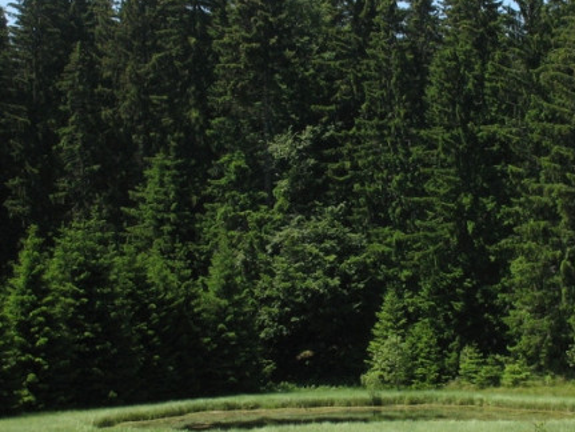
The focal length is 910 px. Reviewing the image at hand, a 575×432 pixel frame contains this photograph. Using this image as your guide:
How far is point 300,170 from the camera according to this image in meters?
64.3

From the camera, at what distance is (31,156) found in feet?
228

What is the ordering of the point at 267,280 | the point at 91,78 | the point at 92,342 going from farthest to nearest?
the point at 91,78, the point at 267,280, the point at 92,342

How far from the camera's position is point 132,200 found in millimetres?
70132

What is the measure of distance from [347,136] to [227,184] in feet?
31.0

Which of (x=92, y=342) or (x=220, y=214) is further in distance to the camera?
(x=220, y=214)

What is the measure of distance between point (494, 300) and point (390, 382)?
1023 cm

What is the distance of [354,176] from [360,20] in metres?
14.2

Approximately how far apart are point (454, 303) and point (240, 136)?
19.3 meters

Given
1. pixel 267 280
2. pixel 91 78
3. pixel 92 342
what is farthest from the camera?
pixel 91 78

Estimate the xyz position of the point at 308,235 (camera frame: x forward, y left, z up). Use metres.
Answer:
(61.22, -1.49, -1.31)

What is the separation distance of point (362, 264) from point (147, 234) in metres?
14.9

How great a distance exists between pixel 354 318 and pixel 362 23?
2400 centimetres

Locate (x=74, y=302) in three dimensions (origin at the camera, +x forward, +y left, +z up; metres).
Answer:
(49.08, 11.14, -4.56)

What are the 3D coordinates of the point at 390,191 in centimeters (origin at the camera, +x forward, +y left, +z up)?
(6390, -728, 173)

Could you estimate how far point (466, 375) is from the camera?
56.4 metres

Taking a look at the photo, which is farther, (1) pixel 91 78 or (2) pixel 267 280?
(1) pixel 91 78

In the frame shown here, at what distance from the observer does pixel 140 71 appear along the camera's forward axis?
69.9 metres

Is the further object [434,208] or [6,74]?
[6,74]

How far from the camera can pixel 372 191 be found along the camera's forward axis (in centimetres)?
6395

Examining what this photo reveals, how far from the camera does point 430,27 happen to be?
7118cm

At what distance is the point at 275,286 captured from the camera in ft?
196

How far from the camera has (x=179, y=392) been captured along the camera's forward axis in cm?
5496
